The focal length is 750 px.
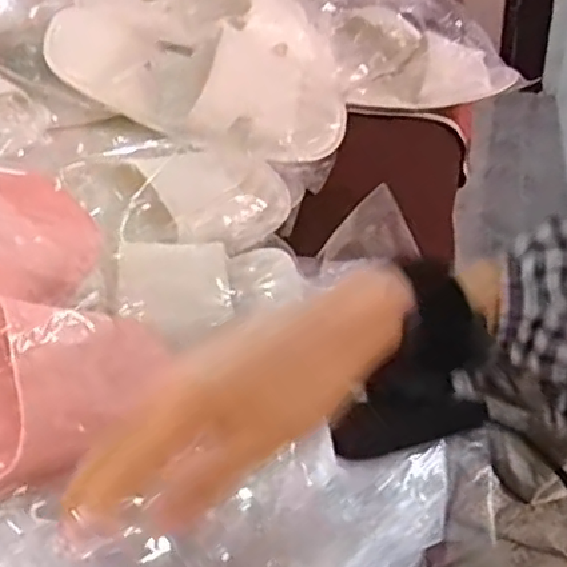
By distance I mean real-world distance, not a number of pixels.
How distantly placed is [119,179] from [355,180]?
225mm

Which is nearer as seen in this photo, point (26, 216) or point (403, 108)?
point (26, 216)

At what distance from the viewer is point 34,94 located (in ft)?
2.08

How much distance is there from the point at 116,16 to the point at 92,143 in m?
0.17

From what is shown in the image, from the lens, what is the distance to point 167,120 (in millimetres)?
658

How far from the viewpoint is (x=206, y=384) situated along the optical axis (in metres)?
0.31

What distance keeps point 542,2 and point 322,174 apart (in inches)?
87.18

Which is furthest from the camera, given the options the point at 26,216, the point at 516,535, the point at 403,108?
the point at 516,535

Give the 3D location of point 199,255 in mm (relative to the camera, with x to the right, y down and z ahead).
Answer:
(-61, -21, 542)

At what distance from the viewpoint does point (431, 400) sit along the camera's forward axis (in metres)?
0.36

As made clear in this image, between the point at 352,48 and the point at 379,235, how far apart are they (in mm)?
417

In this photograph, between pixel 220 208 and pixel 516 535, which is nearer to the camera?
pixel 220 208

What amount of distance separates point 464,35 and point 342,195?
0.30 m

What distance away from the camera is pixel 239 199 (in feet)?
1.97

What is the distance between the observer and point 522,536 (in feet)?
3.33

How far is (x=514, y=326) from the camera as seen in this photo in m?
0.31

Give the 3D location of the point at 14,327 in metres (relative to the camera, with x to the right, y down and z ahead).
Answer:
(-0.144, 0.023, 0.400)

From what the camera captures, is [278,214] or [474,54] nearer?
[278,214]

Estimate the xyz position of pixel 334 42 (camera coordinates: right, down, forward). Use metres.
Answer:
(0.056, -0.267, 0.833)

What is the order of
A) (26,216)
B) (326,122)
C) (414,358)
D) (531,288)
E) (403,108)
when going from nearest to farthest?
(531,288) < (414,358) < (26,216) < (326,122) < (403,108)

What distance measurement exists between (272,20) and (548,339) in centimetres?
51.1

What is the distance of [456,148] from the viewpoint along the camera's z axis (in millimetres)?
827

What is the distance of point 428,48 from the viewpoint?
0.89 metres
